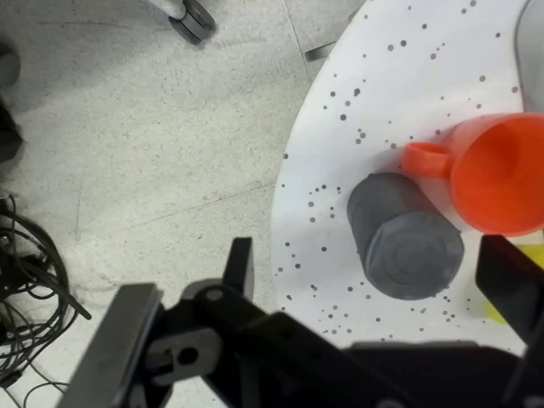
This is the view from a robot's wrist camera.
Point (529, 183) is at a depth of 0.189 metres.
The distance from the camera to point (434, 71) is 0.205 metres.
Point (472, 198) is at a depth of 0.197 metres.
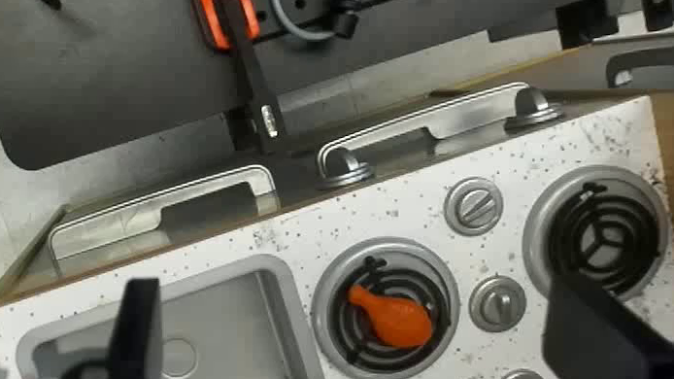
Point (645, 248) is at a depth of 0.674 metres.
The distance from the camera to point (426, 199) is 0.631 metres.
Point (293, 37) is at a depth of 0.451 metres.
